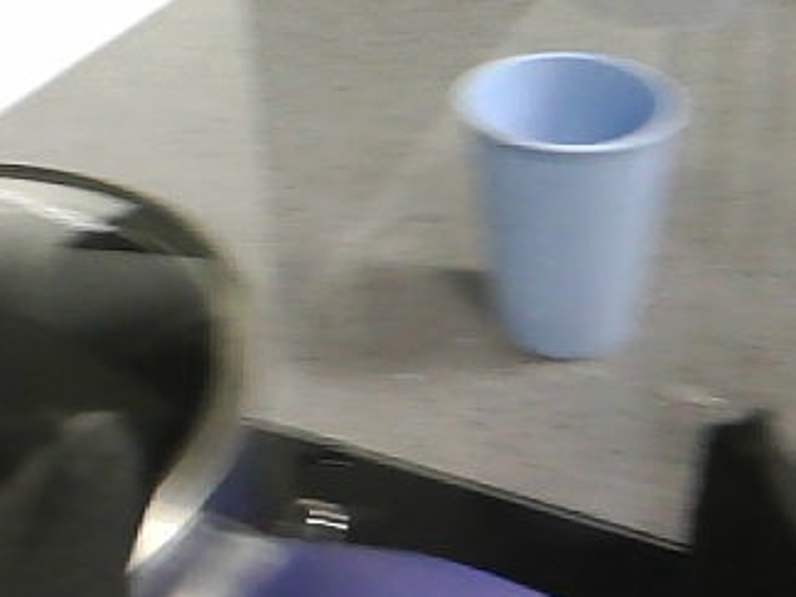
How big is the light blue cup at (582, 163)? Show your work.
True size ≈ 12.2 cm
Opposite edges: (559, 52), (621, 342)
Size in the image = √((621 - 559)² + (342 - 52)²) = 297 px
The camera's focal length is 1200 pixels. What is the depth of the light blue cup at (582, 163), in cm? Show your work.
Distance from the camera = focal length × true size / size in the image = 1200 × 12.2 / 297 = 49.3 cm
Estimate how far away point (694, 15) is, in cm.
79.0
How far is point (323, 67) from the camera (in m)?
0.72
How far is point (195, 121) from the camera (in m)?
0.66
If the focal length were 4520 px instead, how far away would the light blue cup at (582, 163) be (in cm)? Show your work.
Distance from the camera = focal length × true size / size in the image = 4520 × 12.2 / 297 = 185.7 cm
